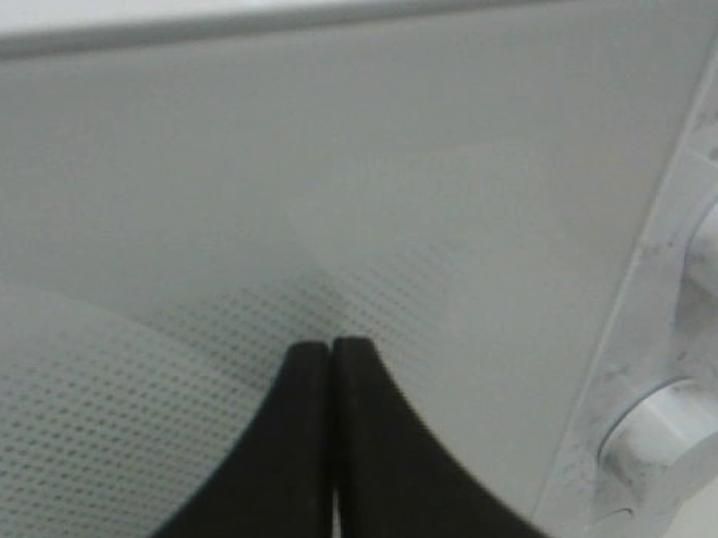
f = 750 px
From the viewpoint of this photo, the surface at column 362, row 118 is 11 cm away.
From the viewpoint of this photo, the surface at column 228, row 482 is 8 cm away.
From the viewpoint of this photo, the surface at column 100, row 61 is 9 cm away.
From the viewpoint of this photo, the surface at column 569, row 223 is 14 cm away.
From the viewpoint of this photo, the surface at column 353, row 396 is 10 cm away.
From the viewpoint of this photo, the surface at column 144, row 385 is 12 cm away.
